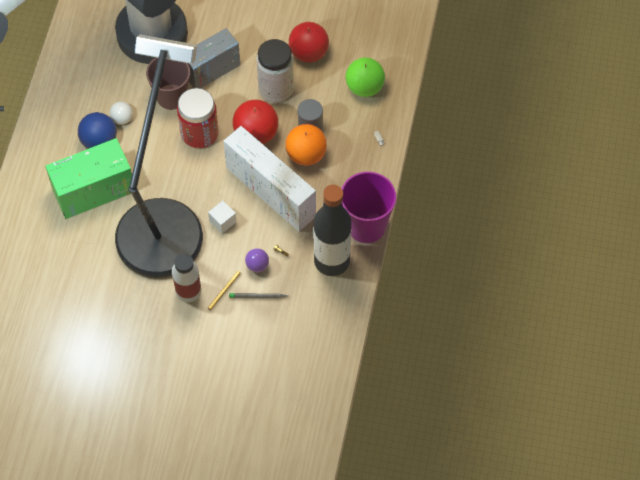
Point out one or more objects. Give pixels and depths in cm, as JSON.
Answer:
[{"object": "cube", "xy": [222, 217], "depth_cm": 273.1}, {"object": "bottle", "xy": [186, 278], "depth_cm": 262.5}]

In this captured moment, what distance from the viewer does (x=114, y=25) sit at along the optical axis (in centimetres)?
294.5

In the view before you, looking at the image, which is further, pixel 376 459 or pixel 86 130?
pixel 376 459

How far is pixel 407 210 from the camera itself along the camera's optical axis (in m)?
3.596

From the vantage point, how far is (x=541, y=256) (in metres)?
3.545

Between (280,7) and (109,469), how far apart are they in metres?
0.909

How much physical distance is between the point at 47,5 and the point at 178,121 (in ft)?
3.825

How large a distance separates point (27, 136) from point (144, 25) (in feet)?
0.912

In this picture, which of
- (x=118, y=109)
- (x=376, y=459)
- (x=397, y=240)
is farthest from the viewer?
(x=397, y=240)

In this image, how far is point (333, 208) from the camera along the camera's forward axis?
2.540 m

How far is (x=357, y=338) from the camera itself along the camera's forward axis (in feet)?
8.750

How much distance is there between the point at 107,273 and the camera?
272.0 cm

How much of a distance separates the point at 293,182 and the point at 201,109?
206mm

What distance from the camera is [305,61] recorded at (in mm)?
2884

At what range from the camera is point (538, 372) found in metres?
3.422

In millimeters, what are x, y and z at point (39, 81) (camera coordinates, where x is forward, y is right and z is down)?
(2891, -492, -278)

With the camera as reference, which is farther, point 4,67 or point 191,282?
point 4,67

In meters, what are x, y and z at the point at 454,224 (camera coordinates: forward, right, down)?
(3.581, 0.292, -0.034)
